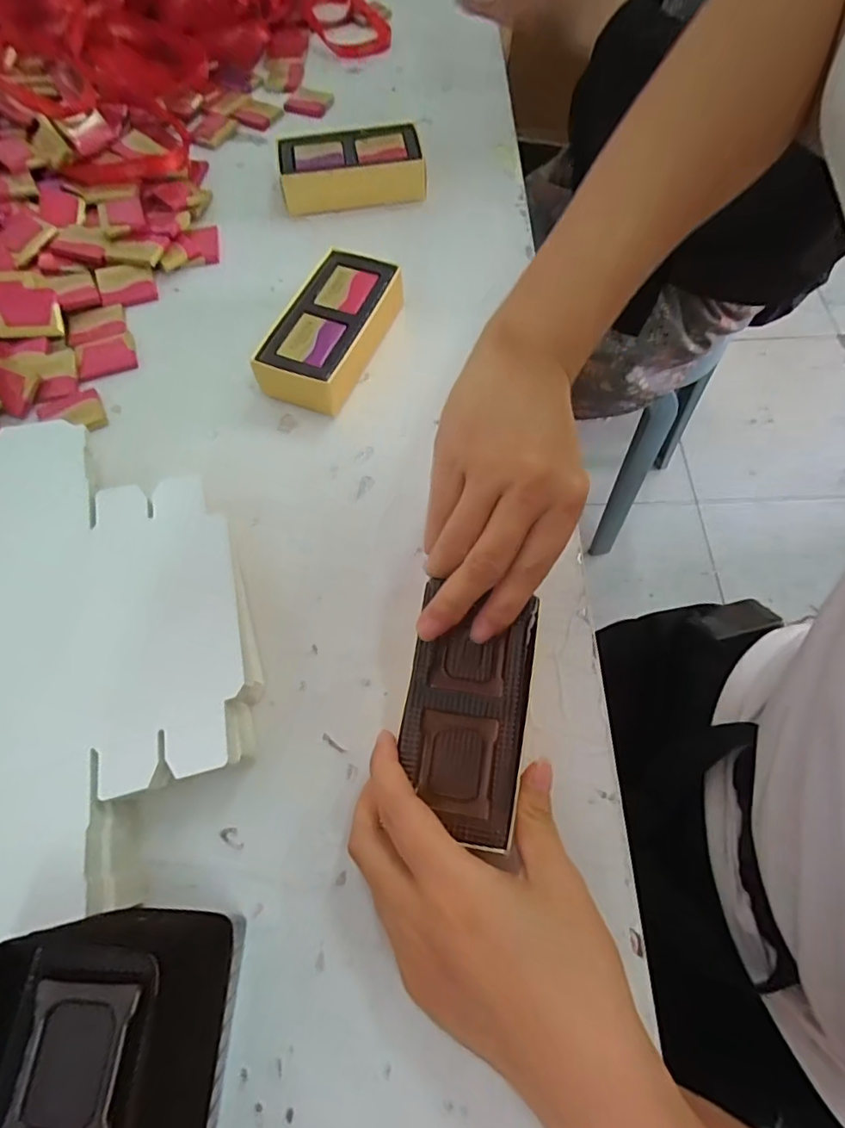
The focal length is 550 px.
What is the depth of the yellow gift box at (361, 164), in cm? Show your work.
Edges: (280, 179), (425, 161)
Real size ≈ 11.9 cm
Size in the image = √((425 − 280)² + (179 − 161)²) = 146 px
Depth = focal length × real size ÷ size in the image = 550 × 11.9 ÷ 146 = 44.8 cm
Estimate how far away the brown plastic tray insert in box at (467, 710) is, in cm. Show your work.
Edges: (530, 598), (498, 855)
Real size ≈ 11.4 cm
Size in the image = √((530 − 498)² + (855 − 598)²) = 259 px
Depth = focal length × real size ÷ size in the image = 550 × 11.4 ÷ 259 = 24.2 cm
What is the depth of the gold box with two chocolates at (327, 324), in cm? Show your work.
Edges: (375, 259), (284, 402)
Real size ≈ 11.5 cm
Size in the image = √((375 − 284)² + (402 − 259)²) = 169 px
Depth = focal length × real size ÷ size in the image = 550 × 11.5 ÷ 169 = 37.4 cm
